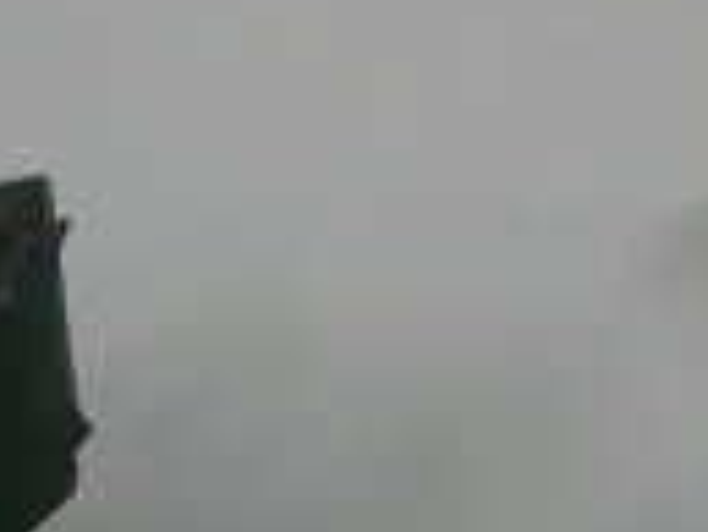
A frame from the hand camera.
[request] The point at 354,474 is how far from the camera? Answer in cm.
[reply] It's 15.2 centimetres away.
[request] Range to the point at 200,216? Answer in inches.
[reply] Its depth is about 6.9 inches.
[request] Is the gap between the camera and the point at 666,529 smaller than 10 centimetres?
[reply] no
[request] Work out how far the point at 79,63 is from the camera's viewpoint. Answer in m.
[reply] That's 0.193 metres.
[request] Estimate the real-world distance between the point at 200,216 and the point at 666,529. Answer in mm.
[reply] About 78 millimetres.
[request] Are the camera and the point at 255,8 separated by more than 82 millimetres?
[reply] yes
